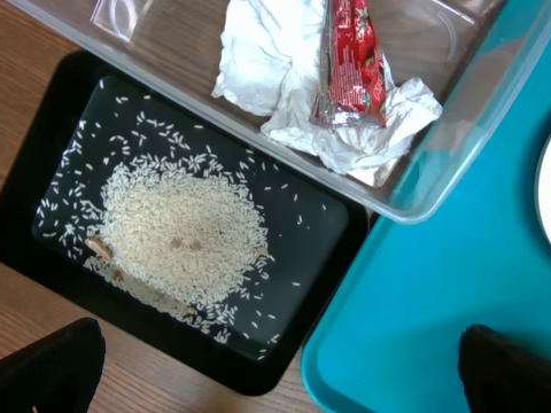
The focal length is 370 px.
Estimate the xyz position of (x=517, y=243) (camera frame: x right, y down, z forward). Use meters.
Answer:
(0.206, 0.032, 0.311)

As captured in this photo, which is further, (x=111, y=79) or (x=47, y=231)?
(x=47, y=231)

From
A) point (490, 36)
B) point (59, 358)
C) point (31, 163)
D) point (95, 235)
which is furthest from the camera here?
point (95, 235)

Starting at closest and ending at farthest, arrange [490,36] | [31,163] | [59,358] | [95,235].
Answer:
[59,358] → [490,36] → [31,163] → [95,235]

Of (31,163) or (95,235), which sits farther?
(95,235)

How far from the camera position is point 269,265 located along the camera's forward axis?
32.9 cm

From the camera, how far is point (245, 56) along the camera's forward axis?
29.5 cm

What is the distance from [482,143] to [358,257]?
0.440 feet

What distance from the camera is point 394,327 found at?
1.071 ft

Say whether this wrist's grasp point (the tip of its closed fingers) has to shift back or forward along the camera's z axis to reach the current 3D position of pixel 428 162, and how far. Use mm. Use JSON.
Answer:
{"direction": "forward", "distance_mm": 165}

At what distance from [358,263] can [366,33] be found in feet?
0.58

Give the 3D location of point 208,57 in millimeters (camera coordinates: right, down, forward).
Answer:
(-55, -122, 308)

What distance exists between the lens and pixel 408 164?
0.30 metres

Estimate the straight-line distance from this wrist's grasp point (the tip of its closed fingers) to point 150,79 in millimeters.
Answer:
208

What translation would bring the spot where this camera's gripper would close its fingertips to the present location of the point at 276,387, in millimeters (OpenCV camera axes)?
(-1, 133, 248)

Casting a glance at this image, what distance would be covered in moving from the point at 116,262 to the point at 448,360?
0.31 meters

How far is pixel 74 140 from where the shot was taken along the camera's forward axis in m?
0.33

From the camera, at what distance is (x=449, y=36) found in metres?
0.30

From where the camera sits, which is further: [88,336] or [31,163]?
[31,163]

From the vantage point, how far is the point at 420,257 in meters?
0.32

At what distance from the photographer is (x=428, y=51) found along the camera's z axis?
29.8 centimetres

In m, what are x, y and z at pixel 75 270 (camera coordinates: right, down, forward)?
(-0.182, 0.058, 0.341)

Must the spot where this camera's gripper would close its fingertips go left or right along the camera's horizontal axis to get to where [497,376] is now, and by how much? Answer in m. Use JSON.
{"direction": "right", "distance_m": 0.047}

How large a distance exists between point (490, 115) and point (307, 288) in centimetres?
19.9

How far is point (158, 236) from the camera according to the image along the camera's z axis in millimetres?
331

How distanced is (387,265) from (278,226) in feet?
0.33

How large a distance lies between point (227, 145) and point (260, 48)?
81mm
